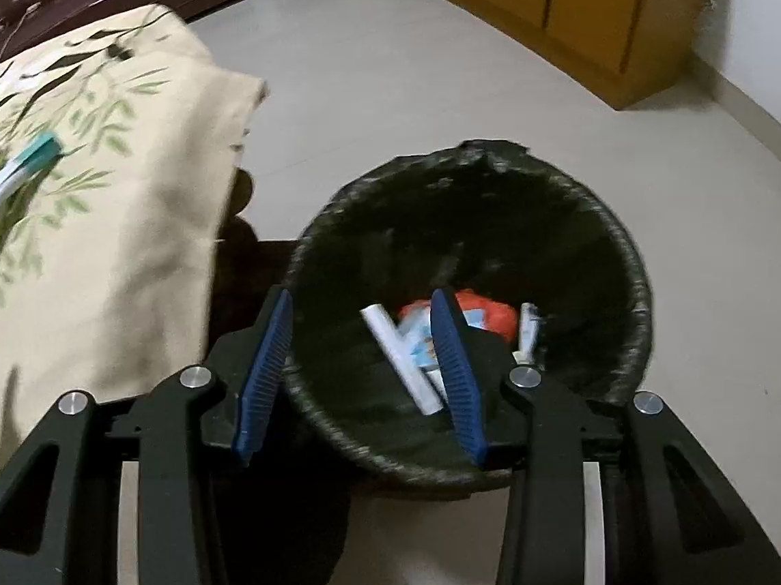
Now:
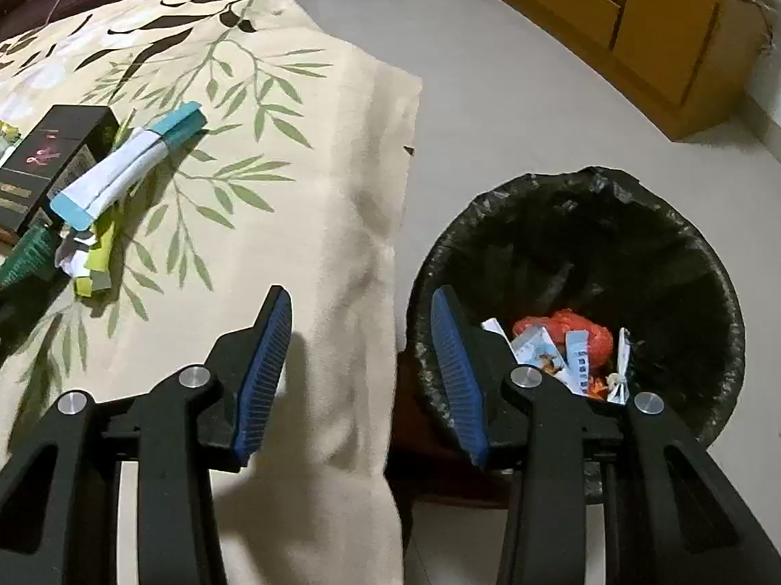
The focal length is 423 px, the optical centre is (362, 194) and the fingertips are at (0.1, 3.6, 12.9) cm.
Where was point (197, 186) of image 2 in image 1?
[48, 199]
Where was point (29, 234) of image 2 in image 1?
out of view
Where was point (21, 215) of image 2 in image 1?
out of view
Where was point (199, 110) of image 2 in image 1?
[53, 138]
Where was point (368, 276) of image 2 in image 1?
[173, 263]
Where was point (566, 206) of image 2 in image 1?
[441, 183]
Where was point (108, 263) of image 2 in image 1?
out of view
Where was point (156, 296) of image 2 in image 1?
[11, 288]
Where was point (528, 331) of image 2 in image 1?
[413, 314]
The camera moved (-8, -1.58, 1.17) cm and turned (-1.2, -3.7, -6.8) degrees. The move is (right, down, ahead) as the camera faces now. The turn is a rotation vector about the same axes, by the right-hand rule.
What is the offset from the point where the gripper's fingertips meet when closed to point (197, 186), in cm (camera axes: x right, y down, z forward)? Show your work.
Match in image 1: (48, 199)
Lens distortion: too large to triangulate
Estimated depth ≈ 17.5 cm
Right of the camera ≈ -7.3 cm
Down from the camera ≈ -0.3 cm
Offset = (right, down, depth) - fingertips = (-7.3, -0.3, 17.5) - (0.1, 3.6, 12.9) = (-7.4, -3.9, 4.6) cm
Would the fingertips close on that exact spot? no
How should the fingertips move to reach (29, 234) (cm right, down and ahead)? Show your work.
Match in image 1: out of view, so can't triangulate
Estimated depth ≈ 13.6 cm
Right of the camera ≈ -14.0 cm
Down from the camera ≈ 1.7 cm
Offset = (right, down, depth) - fingertips = (-14.0, 1.7, 13.6) - (0.1, 3.6, 12.9) = (-14.1, -1.9, 0.7) cm
Would the fingertips close on that exact spot? no
